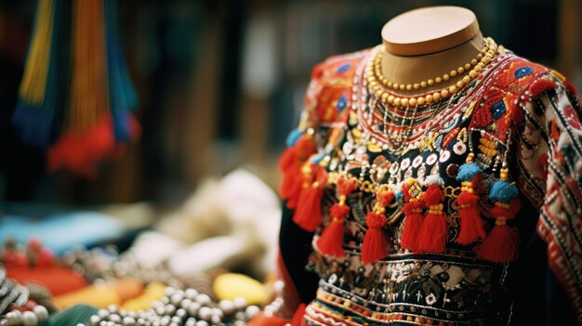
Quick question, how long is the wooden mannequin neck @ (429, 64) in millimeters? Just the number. 113
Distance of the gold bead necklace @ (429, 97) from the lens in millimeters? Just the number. 1153
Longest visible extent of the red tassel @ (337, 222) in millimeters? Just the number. 89
